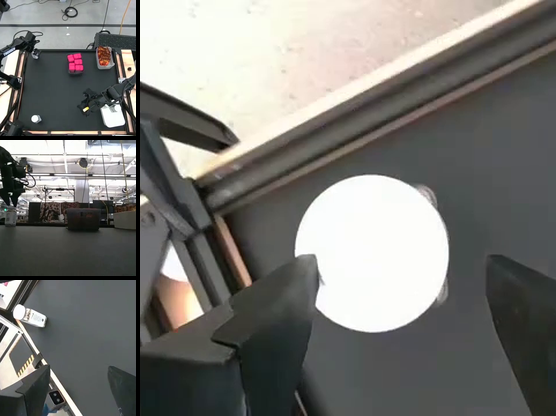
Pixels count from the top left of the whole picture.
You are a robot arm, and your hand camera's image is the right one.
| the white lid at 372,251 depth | 4 inches. |
